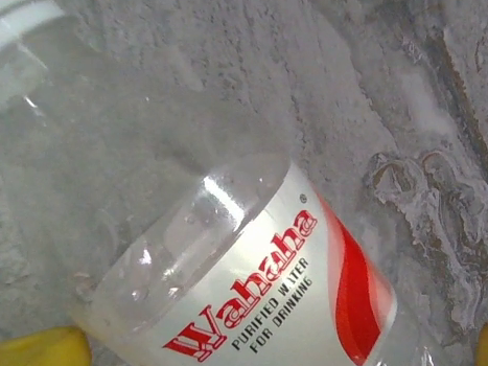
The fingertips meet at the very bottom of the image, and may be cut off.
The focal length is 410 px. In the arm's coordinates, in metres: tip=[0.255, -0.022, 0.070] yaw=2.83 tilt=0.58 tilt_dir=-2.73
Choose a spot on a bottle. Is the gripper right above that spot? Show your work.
Bottle: at (187, 245)
Going straight down, the gripper lands at: (280, 348)
Gap right in the image ≈ -0.021 m
Gap up in the image ≈ 0.027 m
Image right, in the arm's axes = (cos(yaw), sin(yaw)) = (cos(2.83), sin(2.83)) = (-0.952, 0.307)
Image up, in the arm's axes = (-sin(yaw), cos(yaw)) = (-0.307, -0.952)
Move = gap right * image right + gap up * image up = -0.021 * (-0.952, 0.307) + 0.027 * (-0.307, -0.952) = (0.012, -0.032) m
Goal = tip + move = (0.255, -0.022) + (0.012, -0.032) = (0.267, -0.054) m
Distance to move = sqrt(0.012^2 + (-0.032)^2) = 0.034 m
Lined up (within 0.02 m)? 0.034 >= 0.02, so no
